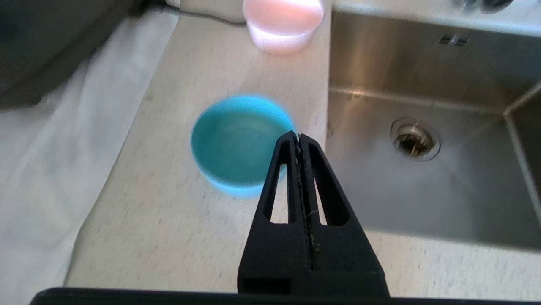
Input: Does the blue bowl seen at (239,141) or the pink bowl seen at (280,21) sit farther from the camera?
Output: It would be the pink bowl.
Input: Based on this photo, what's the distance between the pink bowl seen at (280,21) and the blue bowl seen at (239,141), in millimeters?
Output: That's roughly 228 mm.
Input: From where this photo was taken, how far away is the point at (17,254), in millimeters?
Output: 267 mm from the camera.
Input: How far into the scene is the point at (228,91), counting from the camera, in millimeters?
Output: About 380 mm from the camera.
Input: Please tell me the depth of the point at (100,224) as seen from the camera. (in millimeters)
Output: Around 285 mm.
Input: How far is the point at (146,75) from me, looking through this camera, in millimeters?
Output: About 375 mm from the camera.
